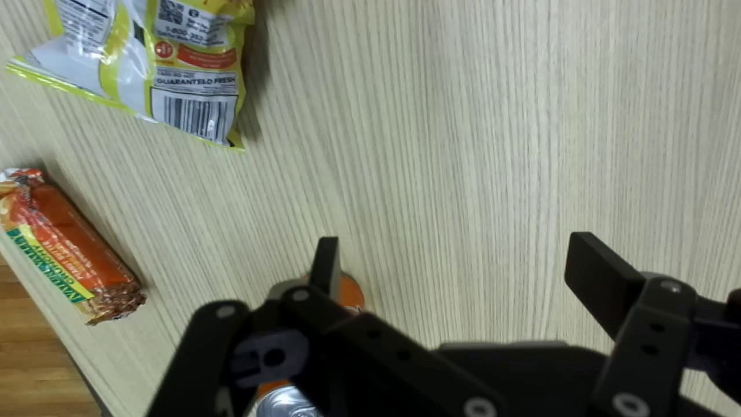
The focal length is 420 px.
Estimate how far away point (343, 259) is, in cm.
31.1
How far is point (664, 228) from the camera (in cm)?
29.0
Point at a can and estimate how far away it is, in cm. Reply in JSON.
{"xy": [351, 292], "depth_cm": 30.4}
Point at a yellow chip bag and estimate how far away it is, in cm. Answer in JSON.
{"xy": [191, 63], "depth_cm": 21.1}
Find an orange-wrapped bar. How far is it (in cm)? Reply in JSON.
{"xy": [72, 247], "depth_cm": 28.6}
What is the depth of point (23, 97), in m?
0.265
